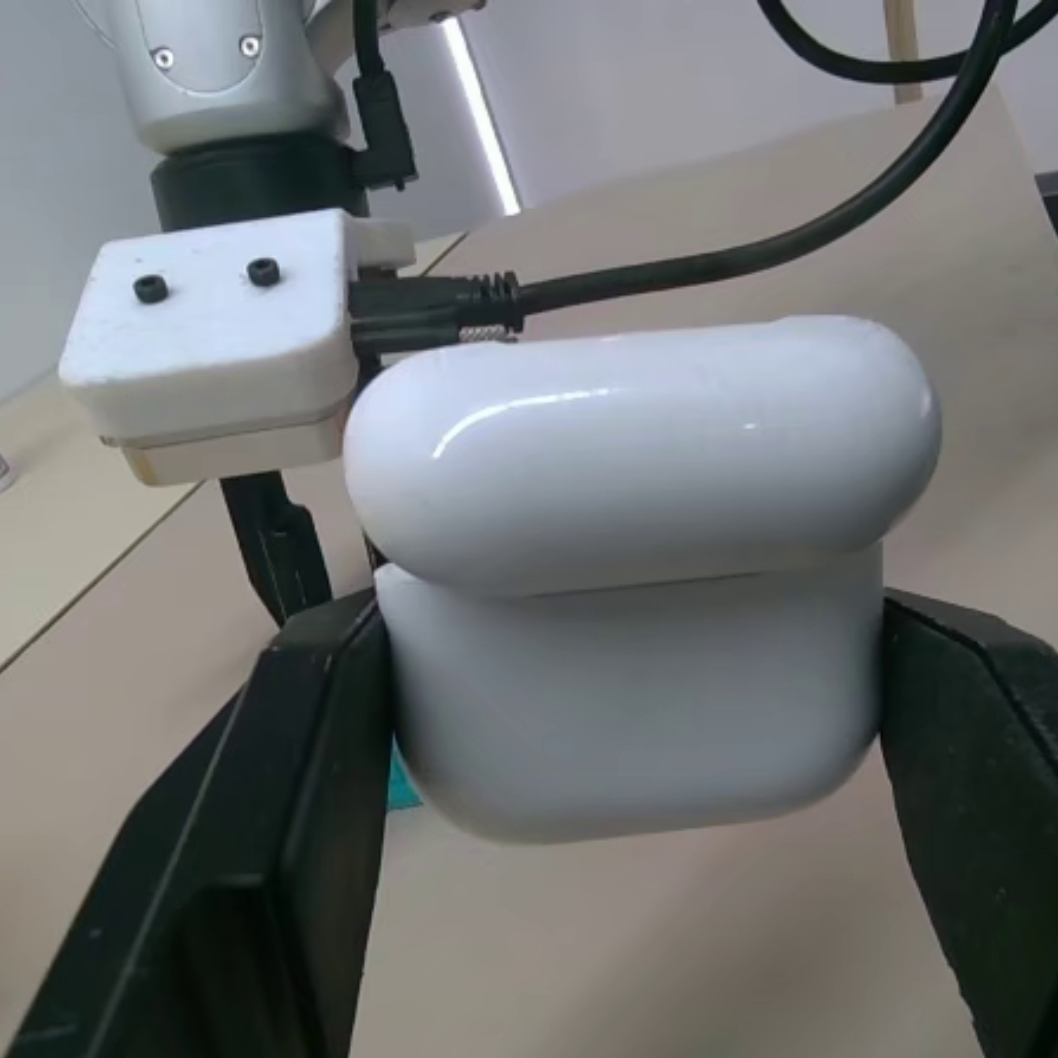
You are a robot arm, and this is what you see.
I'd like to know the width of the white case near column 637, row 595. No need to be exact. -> 5 centimetres
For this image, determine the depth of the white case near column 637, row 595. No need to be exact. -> 8 centimetres
